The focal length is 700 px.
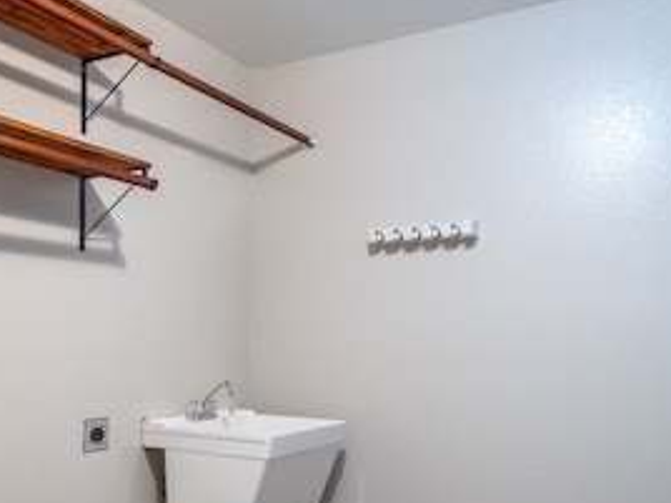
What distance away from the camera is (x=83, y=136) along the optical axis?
245cm

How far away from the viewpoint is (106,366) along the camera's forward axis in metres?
2.45

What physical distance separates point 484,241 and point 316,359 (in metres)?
0.89

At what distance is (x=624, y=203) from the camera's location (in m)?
2.60

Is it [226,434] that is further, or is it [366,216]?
[366,216]

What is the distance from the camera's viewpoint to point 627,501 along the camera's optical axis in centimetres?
243

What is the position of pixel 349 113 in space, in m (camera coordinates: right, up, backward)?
(0.05, 0.58, -3.17)

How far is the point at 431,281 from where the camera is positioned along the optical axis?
2.89 meters

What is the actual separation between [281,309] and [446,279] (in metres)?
0.79

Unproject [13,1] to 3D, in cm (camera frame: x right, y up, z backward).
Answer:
(-89, 67, -200)

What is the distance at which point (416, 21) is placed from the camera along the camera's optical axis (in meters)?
2.95

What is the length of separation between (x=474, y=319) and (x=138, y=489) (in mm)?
1466

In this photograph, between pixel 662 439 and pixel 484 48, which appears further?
pixel 484 48

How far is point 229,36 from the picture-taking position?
121 inches

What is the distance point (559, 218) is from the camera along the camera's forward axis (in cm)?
269

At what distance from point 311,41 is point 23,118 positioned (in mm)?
1326

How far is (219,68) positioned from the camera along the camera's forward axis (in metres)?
3.21

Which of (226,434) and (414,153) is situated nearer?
(226,434)

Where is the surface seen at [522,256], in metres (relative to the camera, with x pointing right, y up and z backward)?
(0.71, -0.04, -2.73)

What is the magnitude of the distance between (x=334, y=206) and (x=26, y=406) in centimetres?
156

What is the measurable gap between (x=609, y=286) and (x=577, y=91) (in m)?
0.73
